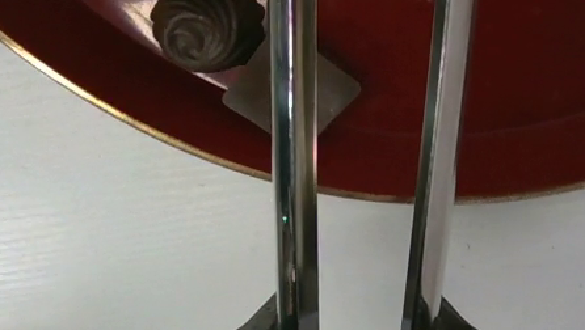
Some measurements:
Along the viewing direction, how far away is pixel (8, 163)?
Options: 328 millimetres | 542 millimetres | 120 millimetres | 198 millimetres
198 millimetres
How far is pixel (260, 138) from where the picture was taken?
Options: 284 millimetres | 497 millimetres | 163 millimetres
163 millimetres
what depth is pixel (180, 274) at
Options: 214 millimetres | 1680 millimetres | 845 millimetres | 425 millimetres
214 millimetres
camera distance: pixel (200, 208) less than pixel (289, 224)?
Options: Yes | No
No
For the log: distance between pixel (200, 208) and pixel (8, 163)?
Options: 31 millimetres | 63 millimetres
63 millimetres
